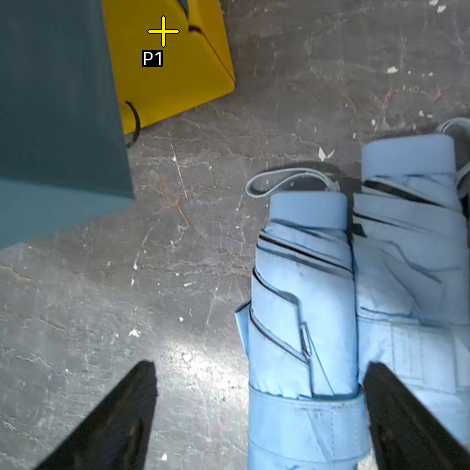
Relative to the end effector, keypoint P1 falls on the left.
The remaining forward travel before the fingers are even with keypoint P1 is 13.4 centimeters.
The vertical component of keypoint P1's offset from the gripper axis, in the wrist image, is 9.5 centimeters up.
